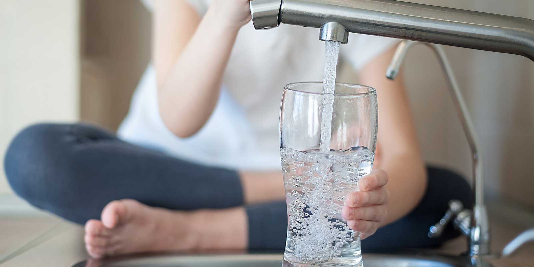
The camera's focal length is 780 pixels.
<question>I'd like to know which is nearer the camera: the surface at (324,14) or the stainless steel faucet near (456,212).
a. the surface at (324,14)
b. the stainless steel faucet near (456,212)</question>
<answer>a.</answer>
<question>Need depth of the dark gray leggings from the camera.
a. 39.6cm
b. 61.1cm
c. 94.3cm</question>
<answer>c.</answer>
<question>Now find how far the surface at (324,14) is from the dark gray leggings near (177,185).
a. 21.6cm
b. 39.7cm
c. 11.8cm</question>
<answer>b.</answer>
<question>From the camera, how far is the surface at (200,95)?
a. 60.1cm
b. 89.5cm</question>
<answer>b.</answer>
